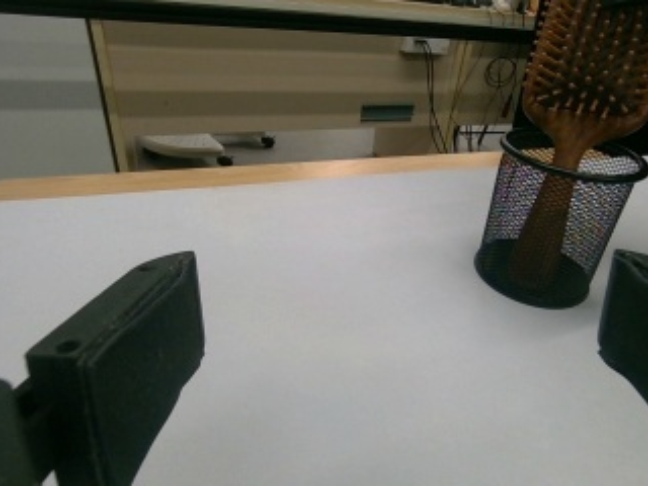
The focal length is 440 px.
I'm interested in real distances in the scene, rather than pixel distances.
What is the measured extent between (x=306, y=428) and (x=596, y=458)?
134mm

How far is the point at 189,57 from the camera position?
1.278 m

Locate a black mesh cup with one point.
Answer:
(559,223)

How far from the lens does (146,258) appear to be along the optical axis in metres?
0.310

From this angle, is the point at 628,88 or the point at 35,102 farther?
the point at 35,102

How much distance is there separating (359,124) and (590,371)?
4.663 feet

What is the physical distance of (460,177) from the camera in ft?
1.558

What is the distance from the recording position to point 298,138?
2328 mm

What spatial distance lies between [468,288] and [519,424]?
11.0cm

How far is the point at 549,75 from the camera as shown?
0.280 m

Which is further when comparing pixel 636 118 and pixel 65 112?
pixel 65 112

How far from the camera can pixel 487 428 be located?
20.5 cm

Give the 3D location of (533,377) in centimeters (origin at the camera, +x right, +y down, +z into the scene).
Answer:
(11.5, 7.4, 23.3)

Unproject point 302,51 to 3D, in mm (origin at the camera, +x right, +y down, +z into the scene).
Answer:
(-64, -594, 1368)

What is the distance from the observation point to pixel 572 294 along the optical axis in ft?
0.931

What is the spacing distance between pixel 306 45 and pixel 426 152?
0.639 m

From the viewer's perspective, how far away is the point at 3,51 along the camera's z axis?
1114mm
